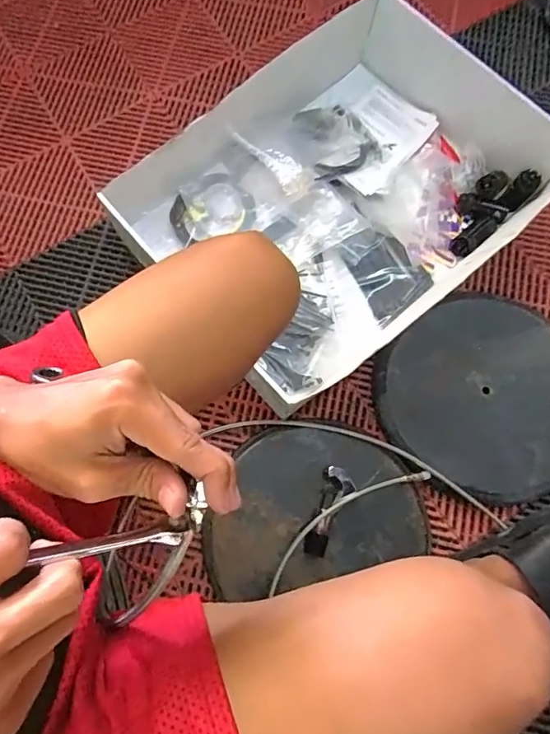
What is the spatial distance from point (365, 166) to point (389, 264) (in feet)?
0.646

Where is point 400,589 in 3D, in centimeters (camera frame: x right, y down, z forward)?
(7.6, 13.6, 30.3)

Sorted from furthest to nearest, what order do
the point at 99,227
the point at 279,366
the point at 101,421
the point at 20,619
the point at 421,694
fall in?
the point at 99,227
the point at 279,366
the point at 421,694
the point at 101,421
the point at 20,619

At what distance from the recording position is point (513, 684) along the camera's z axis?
26.5 centimetres

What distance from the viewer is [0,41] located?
0.986 metres

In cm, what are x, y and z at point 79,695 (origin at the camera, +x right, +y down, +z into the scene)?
(-12.5, 20.7, 30.0)

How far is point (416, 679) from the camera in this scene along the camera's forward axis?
26.6 cm

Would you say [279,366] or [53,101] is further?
[53,101]

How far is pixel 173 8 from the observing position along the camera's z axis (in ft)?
3.315

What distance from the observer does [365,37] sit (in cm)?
86.5

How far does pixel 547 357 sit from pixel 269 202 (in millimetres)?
529

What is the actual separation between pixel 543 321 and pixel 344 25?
1.983 ft

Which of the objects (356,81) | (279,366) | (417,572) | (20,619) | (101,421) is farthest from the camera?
(356,81)

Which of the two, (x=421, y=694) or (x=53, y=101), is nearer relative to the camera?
(x=421, y=694)

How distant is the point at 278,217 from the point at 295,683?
695mm

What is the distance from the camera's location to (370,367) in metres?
0.816

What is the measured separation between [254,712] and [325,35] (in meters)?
0.924

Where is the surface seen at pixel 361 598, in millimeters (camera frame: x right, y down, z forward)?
(52, 143, 304)

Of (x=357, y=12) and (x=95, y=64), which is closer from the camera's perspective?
(x=357, y=12)

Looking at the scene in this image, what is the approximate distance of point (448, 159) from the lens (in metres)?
0.901

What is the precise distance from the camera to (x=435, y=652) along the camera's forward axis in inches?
10.70

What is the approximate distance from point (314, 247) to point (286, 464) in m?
0.363

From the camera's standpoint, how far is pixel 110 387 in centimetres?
22.7
